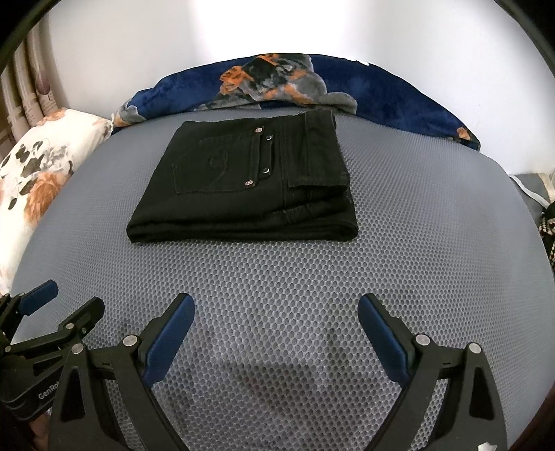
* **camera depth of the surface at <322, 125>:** 0.23m.
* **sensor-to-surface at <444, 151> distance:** 0.32m.
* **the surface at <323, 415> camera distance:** 0.12m.
